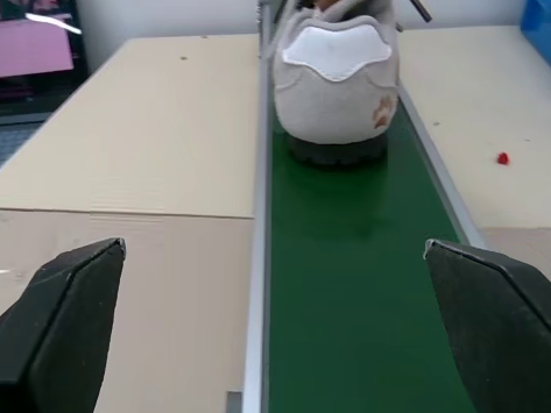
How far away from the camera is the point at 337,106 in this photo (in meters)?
0.218

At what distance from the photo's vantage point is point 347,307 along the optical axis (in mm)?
162

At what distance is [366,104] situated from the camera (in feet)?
0.715

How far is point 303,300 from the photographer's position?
16.5 cm

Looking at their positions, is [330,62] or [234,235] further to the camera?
[234,235]

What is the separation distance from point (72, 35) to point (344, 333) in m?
0.598

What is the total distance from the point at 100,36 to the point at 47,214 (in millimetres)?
416

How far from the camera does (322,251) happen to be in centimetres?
18.6

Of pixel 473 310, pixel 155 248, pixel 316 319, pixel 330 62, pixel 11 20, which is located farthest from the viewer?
pixel 11 20

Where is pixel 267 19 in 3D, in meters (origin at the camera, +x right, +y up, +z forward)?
(-0.009, 0.175, 0.434)

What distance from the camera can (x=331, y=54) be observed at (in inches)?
8.37

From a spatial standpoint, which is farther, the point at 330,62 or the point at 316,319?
the point at 330,62

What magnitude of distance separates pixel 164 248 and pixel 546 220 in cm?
24.0

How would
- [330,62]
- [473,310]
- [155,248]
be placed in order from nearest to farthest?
[473,310]
[330,62]
[155,248]

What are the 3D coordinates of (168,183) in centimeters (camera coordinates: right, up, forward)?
(-8.1, 1.8, 34.1)

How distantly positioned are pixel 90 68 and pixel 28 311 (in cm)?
67.7

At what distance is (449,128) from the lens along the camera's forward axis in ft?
1.290

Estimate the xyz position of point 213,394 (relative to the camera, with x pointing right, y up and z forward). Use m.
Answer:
(-0.028, -0.085, 0.199)

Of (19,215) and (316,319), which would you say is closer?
(316,319)

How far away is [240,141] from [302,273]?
0.227 m

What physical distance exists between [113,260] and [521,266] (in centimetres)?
7.6

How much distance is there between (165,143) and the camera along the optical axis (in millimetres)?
387

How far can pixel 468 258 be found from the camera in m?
0.088
